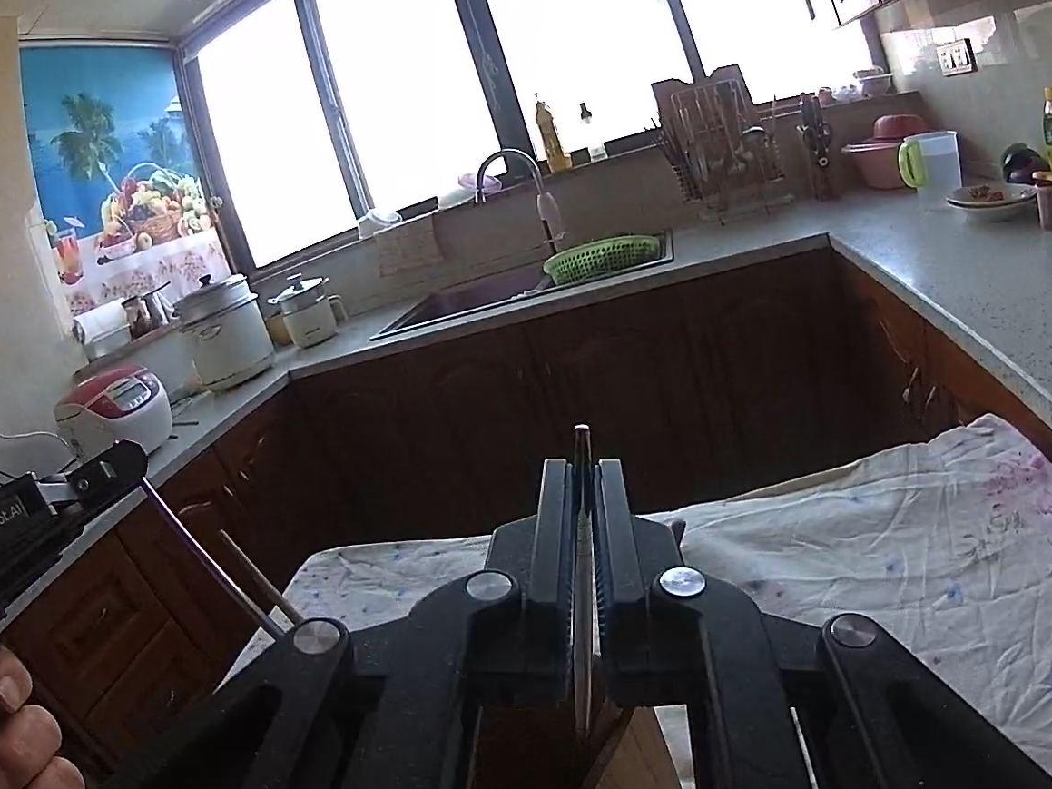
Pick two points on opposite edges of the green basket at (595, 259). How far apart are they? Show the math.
Physical span ~ 28.3 cm
Edges: (546, 273), (659, 241)
Apparent span = sqrt((659 - 546)**2 + (273 - 241)**2) = 117 px
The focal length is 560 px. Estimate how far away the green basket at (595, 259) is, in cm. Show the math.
Depth = focal length * physical span / apparent span = 560 * 28.3 / 117 = 135.5 cm
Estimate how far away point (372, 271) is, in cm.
186.2
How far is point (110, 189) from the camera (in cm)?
146.3
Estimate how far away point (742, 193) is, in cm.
143.4
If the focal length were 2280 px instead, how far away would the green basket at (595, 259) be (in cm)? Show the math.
Depth = focal length * physical span / apparent span = 2280 * 28.3 / 117 = 551.5 cm
